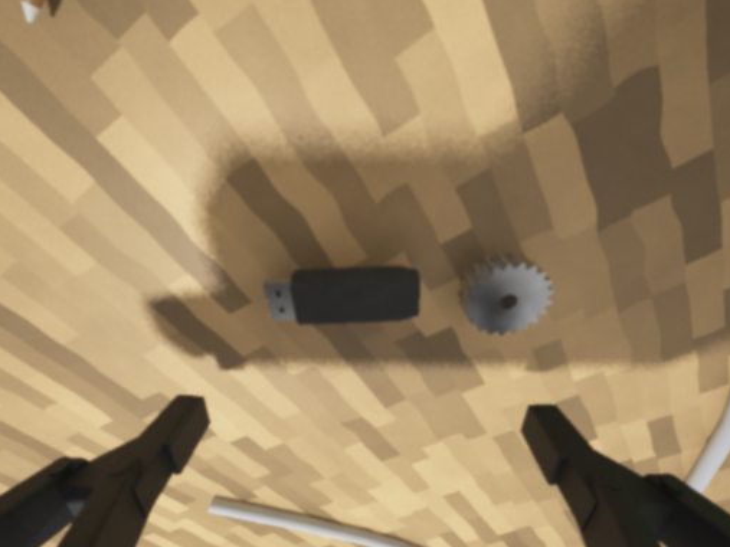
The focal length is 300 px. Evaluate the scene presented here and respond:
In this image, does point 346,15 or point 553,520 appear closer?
point 346,15

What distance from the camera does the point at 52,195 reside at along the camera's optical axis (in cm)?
8.6

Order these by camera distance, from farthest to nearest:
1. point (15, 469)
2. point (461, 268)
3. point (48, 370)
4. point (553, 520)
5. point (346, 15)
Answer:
1. point (553, 520)
2. point (15, 469)
3. point (48, 370)
4. point (461, 268)
5. point (346, 15)

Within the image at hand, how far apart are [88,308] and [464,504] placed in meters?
0.205

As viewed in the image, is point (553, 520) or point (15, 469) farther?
point (553, 520)

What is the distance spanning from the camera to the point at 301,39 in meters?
0.068

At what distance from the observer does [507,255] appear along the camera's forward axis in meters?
0.094

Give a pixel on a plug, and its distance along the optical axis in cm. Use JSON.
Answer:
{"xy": [346, 295], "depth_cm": 9.0}

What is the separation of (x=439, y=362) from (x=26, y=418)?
0.600ft

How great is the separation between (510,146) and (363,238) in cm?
4.7

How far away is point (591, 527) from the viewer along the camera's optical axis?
74mm

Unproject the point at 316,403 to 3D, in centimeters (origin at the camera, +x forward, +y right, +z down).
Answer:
(12.9, -2.1, 5.6)

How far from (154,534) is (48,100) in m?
0.241

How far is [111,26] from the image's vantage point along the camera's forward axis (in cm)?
6.7

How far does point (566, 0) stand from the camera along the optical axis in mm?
65

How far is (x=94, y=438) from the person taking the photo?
140 mm

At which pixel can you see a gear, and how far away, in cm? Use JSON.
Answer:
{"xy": [498, 284], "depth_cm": 9.0}

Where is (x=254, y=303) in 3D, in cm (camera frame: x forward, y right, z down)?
(10.4, -3.8, 1.0)

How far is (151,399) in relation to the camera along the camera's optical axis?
128 mm
